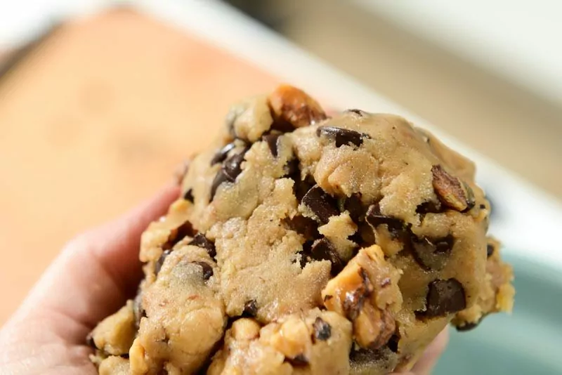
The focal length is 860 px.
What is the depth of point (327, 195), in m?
0.17
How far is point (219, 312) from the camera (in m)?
0.16
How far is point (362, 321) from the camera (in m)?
0.15
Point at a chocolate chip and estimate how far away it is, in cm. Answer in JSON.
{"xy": [342, 135], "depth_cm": 16.5}
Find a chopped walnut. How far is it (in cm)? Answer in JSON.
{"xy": [366, 297], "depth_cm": 15.2}
